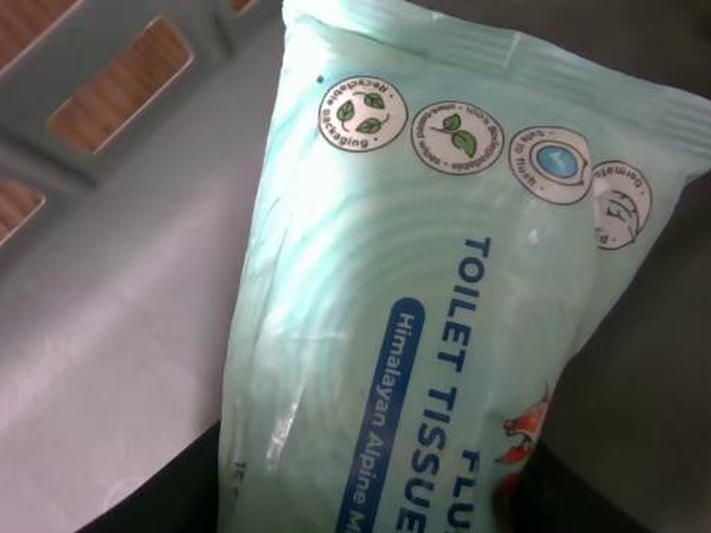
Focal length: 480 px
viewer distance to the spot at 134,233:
99 millimeters.
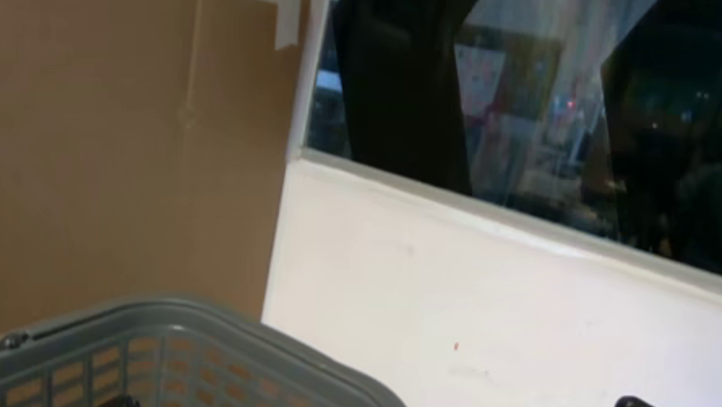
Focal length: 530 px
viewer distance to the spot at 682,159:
640 millimeters.
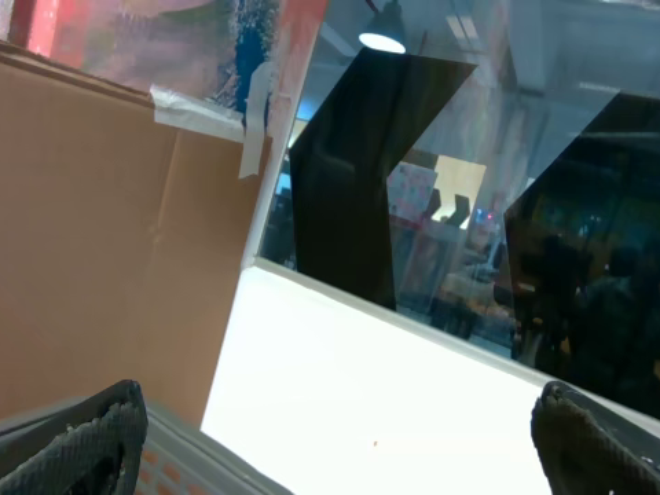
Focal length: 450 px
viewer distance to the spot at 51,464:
67 millimeters.
